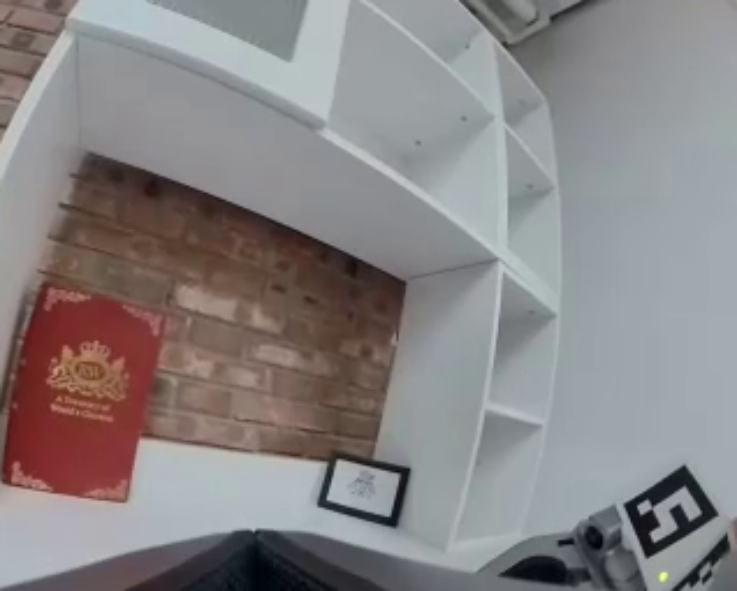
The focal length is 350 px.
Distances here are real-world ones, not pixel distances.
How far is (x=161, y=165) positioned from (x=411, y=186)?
38.0 centimetres

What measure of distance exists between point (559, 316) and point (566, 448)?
1.642ft

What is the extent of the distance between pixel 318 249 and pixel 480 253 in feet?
1.09

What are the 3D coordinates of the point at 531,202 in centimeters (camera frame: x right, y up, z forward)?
(44.7, 25.5, 97.9)

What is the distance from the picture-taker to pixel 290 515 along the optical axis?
50.1cm

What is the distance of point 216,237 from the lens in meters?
0.62

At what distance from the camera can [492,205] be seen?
0.70 metres

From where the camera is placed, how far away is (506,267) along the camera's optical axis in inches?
26.82

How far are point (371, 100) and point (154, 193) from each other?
494mm

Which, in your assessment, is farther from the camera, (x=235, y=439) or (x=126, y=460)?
(x=235, y=439)

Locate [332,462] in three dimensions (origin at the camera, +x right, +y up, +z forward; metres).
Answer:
(-0.057, -0.320, 0.627)

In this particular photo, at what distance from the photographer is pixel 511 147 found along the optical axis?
0.83 metres

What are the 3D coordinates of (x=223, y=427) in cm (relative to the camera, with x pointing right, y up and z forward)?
(-26.3, -24.6, 57.9)

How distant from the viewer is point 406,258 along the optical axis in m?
0.73

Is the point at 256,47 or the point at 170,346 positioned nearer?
the point at 256,47

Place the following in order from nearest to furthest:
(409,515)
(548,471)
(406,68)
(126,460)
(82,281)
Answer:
(126,460)
(82,281)
(409,515)
(406,68)
(548,471)

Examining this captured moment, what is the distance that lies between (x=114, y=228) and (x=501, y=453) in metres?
0.93

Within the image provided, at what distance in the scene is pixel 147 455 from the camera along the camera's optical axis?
16.33 inches

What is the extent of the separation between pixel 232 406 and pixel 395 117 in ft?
2.35

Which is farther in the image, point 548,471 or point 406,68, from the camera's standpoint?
point 548,471

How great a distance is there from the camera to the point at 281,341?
27.06 inches

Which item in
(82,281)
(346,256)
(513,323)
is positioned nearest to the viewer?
(82,281)

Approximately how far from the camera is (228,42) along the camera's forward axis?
335mm
